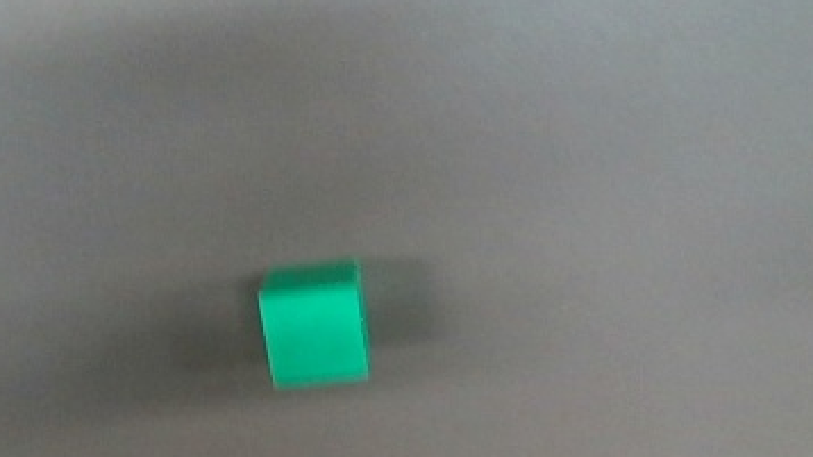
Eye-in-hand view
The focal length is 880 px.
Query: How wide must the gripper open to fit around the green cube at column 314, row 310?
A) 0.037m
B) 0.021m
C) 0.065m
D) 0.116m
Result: A
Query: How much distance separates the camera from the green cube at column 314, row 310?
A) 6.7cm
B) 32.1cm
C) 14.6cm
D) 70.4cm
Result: B
